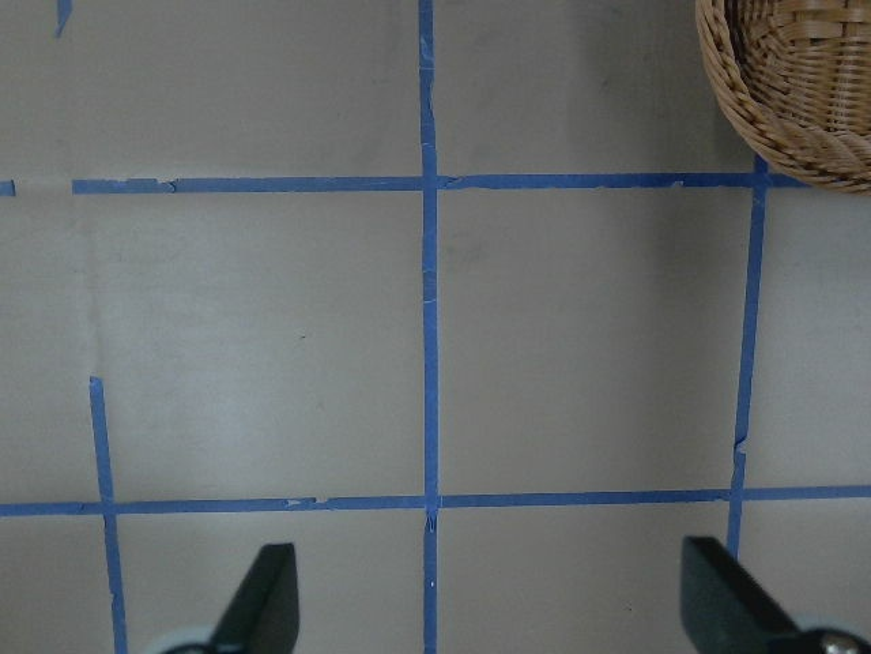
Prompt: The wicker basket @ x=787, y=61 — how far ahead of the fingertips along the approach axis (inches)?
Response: 11.5 inches.

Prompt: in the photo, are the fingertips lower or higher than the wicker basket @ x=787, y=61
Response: Lower.

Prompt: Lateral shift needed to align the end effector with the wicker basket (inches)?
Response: 8.8 inches to the right.

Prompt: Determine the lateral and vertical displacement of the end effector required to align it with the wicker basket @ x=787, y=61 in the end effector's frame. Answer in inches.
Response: 8.8 inches to the right, 8.1 inches up.

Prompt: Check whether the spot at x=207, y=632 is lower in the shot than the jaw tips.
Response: Yes.

